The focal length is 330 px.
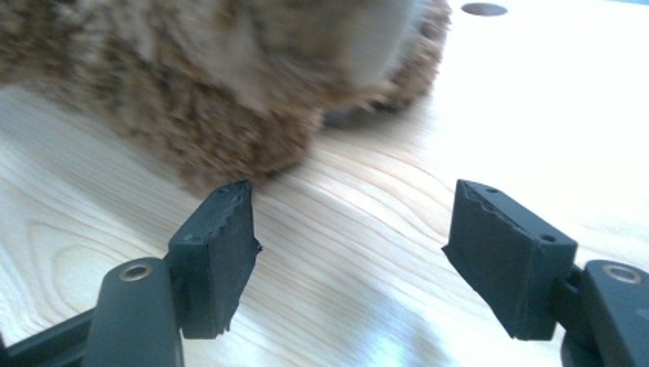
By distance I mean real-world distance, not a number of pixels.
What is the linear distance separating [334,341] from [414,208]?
73 mm

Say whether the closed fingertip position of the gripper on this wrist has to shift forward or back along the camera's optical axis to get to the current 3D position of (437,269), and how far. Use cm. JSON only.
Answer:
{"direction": "forward", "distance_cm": 2.4}

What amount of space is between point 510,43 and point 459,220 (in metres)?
0.273

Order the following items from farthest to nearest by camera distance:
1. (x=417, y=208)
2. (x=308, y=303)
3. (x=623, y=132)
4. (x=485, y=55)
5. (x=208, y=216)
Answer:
(x=485, y=55), (x=623, y=132), (x=417, y=208), (x=308, y=303), (x=208, y=216)

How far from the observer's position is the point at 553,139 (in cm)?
19.8

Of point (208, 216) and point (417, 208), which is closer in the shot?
point (208, 216)

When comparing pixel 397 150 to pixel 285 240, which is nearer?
pixel 285 240

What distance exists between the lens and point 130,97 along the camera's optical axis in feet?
0.469

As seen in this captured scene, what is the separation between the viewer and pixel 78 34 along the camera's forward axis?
0.439 feet

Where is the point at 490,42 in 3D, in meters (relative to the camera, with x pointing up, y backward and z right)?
(0.127, -0.298, 0.150)

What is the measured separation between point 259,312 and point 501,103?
0.206 meters

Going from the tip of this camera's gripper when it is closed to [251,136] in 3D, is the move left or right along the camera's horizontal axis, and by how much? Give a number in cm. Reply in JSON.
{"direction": "left", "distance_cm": 4.2}

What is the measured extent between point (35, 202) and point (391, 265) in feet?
0.587

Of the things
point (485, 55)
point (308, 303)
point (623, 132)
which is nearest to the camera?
point (308, 303)

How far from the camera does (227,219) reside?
77mm

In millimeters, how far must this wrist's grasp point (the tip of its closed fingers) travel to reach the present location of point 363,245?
40

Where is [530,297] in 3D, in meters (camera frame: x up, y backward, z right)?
(-0.024, -0.070, 0.044)

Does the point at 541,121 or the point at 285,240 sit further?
the point at 541,121

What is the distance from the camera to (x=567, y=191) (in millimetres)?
167

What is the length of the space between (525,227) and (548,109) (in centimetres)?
19.2

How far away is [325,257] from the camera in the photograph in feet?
0.465

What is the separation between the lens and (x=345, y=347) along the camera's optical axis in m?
0.115

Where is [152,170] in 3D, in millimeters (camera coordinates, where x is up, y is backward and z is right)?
(7, -183, -95)

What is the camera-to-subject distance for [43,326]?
123mm

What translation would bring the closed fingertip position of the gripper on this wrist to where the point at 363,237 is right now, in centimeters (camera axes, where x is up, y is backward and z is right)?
(-1.8, -3.6, 0.9)

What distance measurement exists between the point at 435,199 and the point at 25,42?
193mm

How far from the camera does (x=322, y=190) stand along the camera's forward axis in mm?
171
